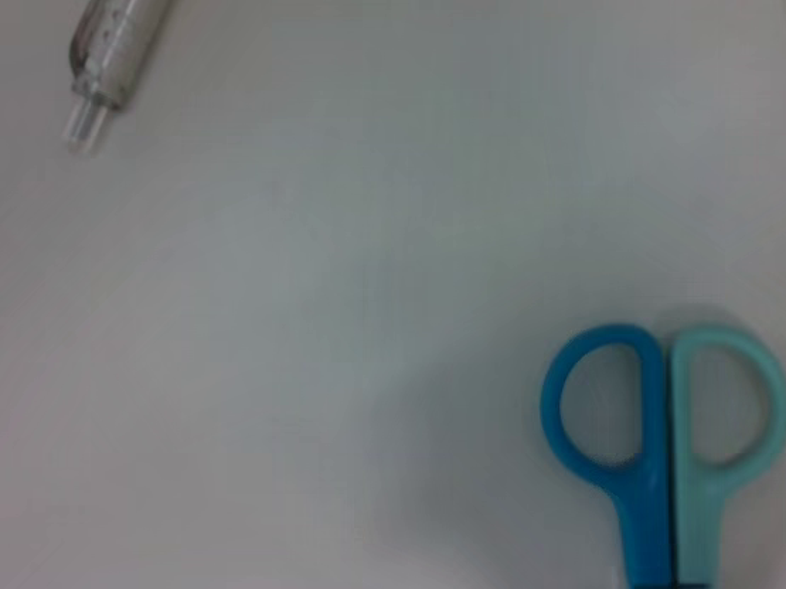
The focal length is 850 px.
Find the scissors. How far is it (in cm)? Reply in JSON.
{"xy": [669, 493], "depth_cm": 18.2}
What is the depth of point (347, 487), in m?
0.19
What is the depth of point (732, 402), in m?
0.19
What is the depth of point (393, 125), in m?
0.19
